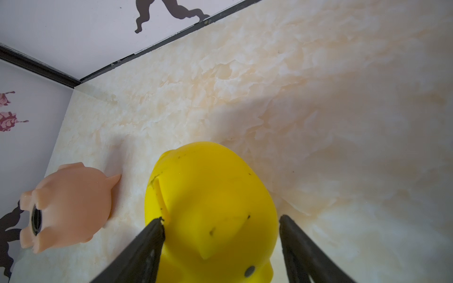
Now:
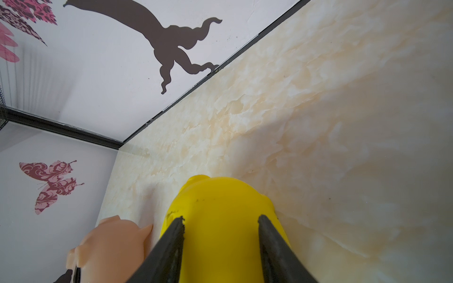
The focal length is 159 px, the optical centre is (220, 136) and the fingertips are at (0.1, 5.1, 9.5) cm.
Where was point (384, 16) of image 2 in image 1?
[381, 17]
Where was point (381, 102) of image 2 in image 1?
[354, 100]
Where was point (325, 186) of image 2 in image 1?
[292, 162]
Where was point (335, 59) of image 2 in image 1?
[328, 48]
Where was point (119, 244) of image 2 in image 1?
[86, 191]
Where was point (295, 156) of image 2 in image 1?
[272, 133]
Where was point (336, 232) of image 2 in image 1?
[292, 197]
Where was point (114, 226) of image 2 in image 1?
[77, 172]
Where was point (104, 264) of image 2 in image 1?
[68, 208]
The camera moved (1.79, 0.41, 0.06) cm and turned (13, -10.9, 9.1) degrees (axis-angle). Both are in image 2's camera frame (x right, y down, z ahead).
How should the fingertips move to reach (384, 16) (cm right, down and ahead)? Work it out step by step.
Same point in image 1: (381, 17)
Lens distortion: small, but non-square pixels can throw off triangulation
Depth by eye: about 14.8 cm
Right of the camera: about 15.3 cm
Down from the camera: about -10.4 cm
From the fingertips = (right, down, depth) - fingertips = (15.3, -10.4, 14.8) - (0.1, 5.1, 9.5) = (15.2, -15.5, 5.3) cm
Between the fingers? no
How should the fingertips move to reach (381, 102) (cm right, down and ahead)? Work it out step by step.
Same point in image 1: (354, 100)
Lens distortion: small
Corrected for the turn = (354, 100) rotated by (-13, 10.9, -9.1) degrees = (402, 107)
Disparity in x = 402 - 381 = 21 px
Pixels from centre = 402 - 220 = 182 px
Depth = (focal length * move right - pixels from centre * move ahead) / disparity = (159 * 1.79 - 182 * 0.06) / 21 = (284.61 - 10.92) / 21 = 273.69 / 21 = 13.0 cm
Right of the camera: about 13.3 cm
Down from the camera: about -2.6 cm
From the fingertips = (right, down, depth) - fingertips = (13.3, -2.6, 13.0) - (0.1, 5.1, 9.5) = (13.2, -7.7, 3.5) cm
Between the fingers? no
